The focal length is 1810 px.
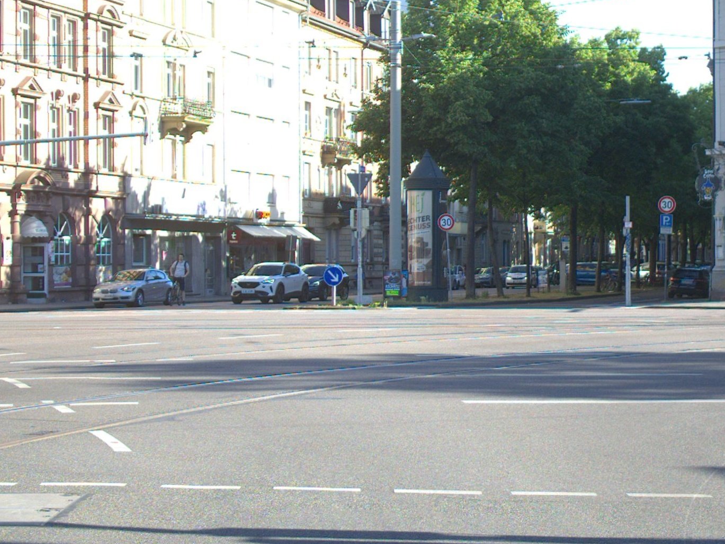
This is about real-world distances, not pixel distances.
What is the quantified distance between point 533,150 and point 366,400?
5203 centimetres

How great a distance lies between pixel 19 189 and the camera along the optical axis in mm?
67312

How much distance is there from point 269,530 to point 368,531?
52cm

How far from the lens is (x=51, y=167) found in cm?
6872

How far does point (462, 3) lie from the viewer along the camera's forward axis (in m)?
68.2

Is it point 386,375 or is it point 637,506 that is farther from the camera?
point 386,375

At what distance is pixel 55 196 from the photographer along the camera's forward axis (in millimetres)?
69359

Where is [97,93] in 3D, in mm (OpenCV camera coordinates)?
(-10601, -7097, 72748)

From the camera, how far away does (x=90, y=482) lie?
1124cm

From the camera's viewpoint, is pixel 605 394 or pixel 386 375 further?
pixel 386 375

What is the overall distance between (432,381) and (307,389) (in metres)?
1.77

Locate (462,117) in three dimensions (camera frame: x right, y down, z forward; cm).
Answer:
(374, -574, 6778)

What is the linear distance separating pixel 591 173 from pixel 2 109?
2411 cm

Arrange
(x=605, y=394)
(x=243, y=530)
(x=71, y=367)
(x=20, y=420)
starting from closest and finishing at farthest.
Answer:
1. (x=243, y=530)
2. (x=20, y=420)
3. (x=605, y=394)
4. (x=71, y=367)

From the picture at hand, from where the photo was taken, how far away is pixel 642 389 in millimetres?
18529

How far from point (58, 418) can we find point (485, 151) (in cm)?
5519

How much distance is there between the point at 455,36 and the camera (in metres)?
67.5

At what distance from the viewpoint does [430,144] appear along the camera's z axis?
69.7 meters

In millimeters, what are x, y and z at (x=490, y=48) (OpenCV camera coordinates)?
(4773, -8290, 67693)

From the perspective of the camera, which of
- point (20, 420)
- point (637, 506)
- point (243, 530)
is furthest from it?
point (20, 420)

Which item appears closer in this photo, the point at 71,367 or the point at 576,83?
the point at 71,367

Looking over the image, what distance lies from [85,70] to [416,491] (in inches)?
2473

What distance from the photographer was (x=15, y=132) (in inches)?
2654
